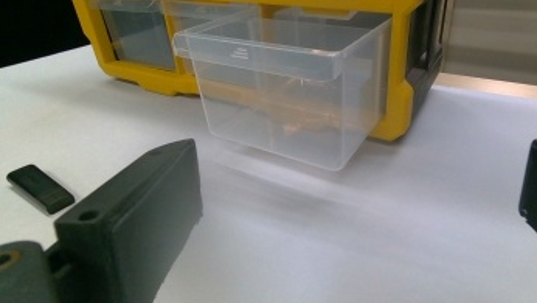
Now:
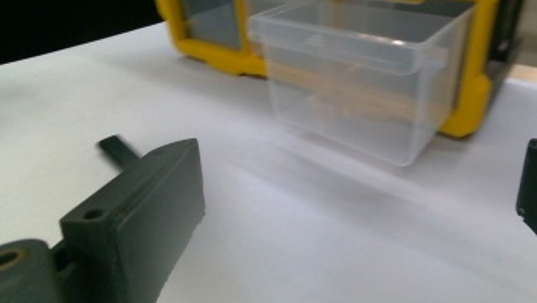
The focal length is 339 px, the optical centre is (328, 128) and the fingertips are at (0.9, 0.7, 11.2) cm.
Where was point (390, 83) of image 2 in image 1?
[323, 94]
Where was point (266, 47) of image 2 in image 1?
[193, 62]
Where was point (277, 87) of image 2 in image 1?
[209, 104]
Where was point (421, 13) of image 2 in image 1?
[348, 26]
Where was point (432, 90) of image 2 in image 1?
[360, 98]
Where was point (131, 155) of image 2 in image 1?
[49, 184]
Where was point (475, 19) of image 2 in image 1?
[392, 30]
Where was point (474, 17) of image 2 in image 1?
[391, 29]
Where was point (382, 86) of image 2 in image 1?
[317, 98]
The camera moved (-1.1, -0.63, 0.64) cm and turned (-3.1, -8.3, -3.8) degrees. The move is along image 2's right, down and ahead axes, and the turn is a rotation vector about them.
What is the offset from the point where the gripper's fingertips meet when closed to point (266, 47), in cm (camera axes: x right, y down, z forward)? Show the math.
Same point in image 1: (193, 62)
Lens distortion: small, but there's too little parallax to triangulate reliably
Estimated depth: about 23.0 cm
Right of the camera = (x - centre x) * depth / focal length = (266 - 328) * 23.0 / 339 = -4.2 cm
Down from the camera = (y - centre y) * depth / focal length = (47 - 128) * 23.0 / 339 = -5.5 cm
Offset = (right, down, depth) - fingertips = (-4.2, -5.5, 23.0) - (0.9, 0.7, 11.2) = (-5.1, -6.2, 11.8) cm
Would closing now pinch that exact spot? no
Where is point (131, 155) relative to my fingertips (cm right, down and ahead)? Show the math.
Same point in image 1: (49, 184)
Lens distortion: small
With the camera's turn undone = (49, 184) rotated by (3.1, 8.3, 3.8) degrees = (122, 146)
Parallax in x = 122 - 131 = -9 px, too small to triangulate
Estimated depth: about 25.5 cm
Right of the camera: about -15.0 cm
Down from the camera: about 2.0 cm
Offset = (right, down, depth) - fingertips = (-15.0, 2.0, 25.5) - (0.9, 0.7, 11.2) = (-15.9, 1.3, 14.3) cm
Would closing now pinch that exact spot? no
